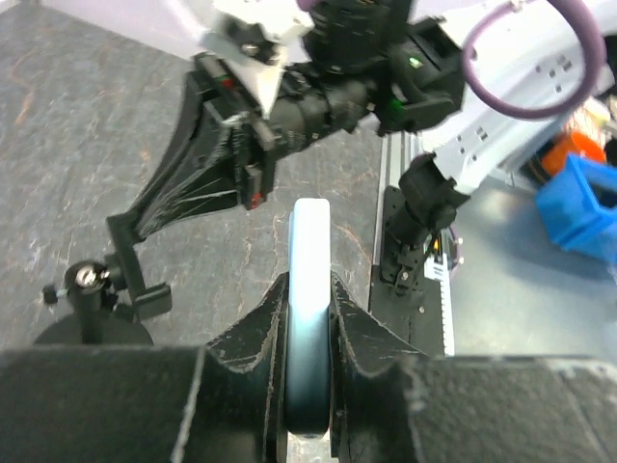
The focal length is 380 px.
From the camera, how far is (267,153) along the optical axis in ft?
0.815

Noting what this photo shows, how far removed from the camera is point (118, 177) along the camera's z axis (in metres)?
0.515

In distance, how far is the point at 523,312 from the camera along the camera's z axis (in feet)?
1.983

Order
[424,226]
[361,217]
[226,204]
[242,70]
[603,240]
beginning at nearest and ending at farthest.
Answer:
[242,70]
[226,204]
[424,226]
[361,217]
[603,240]

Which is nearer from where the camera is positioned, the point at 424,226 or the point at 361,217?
the point at 424,226

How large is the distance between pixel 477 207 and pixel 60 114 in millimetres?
721

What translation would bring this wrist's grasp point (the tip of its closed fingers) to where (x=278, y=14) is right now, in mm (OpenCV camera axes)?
(-16, -123, 30)

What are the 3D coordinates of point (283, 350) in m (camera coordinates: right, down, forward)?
(-0.008, 0.030, 0.097)

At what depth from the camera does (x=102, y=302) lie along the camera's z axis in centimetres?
25.9

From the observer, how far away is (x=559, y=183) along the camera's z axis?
0.738 metres

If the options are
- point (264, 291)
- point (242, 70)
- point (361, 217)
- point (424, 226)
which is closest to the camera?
point (242, 70)

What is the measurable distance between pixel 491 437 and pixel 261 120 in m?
0.225

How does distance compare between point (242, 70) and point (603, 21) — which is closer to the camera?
point (242, 70)

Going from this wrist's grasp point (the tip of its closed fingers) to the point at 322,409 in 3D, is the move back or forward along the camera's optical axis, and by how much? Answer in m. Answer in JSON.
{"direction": "back", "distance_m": 0.053}

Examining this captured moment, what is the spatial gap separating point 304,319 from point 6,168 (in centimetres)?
54.4

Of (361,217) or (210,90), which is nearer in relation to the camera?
(210,90)

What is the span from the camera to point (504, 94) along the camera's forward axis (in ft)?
1.360

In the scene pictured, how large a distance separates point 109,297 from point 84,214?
0.260 m

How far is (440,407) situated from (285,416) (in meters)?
0.075

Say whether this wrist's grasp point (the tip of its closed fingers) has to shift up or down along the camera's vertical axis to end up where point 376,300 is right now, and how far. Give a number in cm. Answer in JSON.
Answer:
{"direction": "down", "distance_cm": 7.6}

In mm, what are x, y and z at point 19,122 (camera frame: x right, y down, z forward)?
(-408, -153, 518)

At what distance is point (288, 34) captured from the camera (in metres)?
0.181

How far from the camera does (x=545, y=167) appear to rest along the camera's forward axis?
2.723ft

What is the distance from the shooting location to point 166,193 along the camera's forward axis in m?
0.263

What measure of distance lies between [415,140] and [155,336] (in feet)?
2.043

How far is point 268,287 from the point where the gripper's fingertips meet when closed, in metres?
0.349

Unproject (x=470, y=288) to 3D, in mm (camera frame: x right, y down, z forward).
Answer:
(249, 89, 598)
